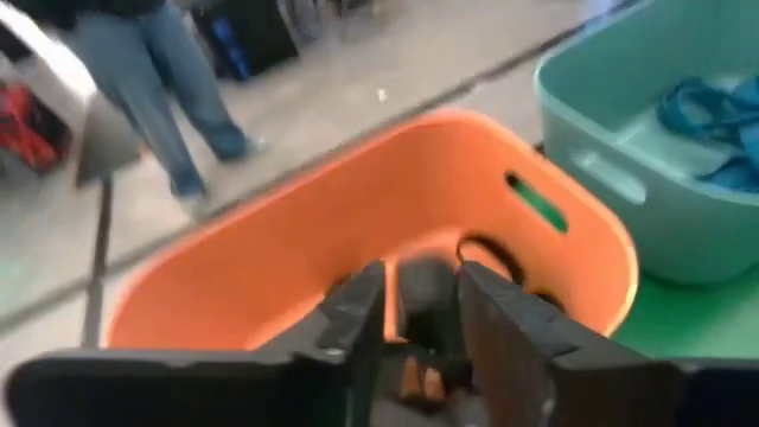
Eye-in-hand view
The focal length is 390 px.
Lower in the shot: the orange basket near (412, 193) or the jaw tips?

The jaw tips are lower in the shot.

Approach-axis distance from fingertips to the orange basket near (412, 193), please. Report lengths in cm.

20.6 cm.

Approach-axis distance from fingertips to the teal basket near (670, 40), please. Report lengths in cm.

27.1 cm.

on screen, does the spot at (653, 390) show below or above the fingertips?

In the camera image, the spot at (653, 390) is below the fingertips.

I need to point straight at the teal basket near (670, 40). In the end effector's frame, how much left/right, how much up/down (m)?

Move 0.242 m to the right and 0.087 m up.

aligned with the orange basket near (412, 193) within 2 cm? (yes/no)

No

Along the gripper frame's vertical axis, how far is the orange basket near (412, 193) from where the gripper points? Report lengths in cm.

The gripper should go 3.4 cm down.

